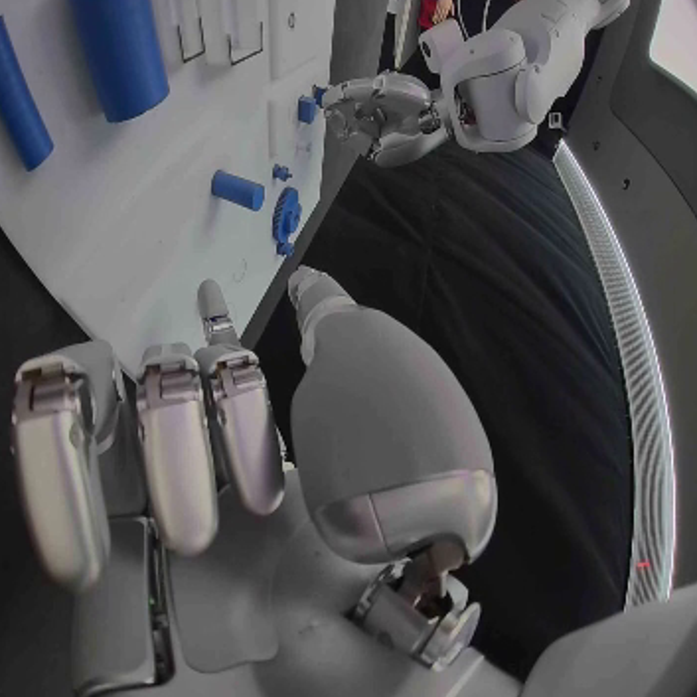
What distance separates the short blue peg at (237,188) from the camera?
Answer:
Approximately 151mm
Give me the difference in range between point (259,220) and point (218,30), the first being farther.
Answer:
Approximately 161mm
Which object lies further away from the lens, point (421,210) or point (111,198)?
Answer:
Point (421,210)
Where along the depth axis is point (178,303), counting from the camera?
Answer:
Approximately 163mm
